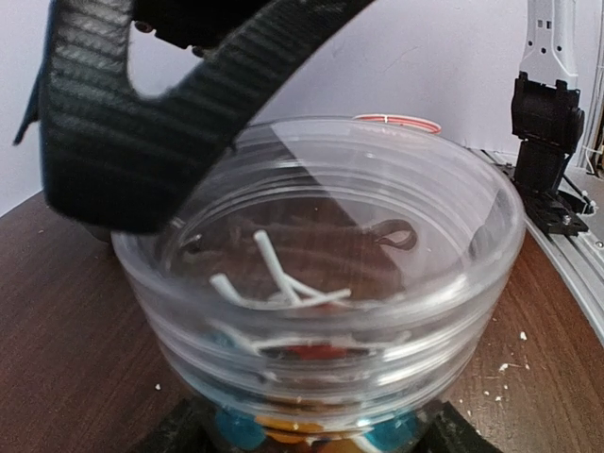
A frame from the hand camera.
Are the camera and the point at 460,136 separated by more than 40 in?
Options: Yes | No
No
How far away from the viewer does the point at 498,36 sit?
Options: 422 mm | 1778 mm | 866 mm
422 mm
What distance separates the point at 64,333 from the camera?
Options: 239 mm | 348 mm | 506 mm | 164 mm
164 mm
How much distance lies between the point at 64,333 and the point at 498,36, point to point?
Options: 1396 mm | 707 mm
707 mm
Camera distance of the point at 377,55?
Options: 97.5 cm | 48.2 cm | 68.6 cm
48.2 cm
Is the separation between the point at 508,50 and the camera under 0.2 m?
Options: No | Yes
No
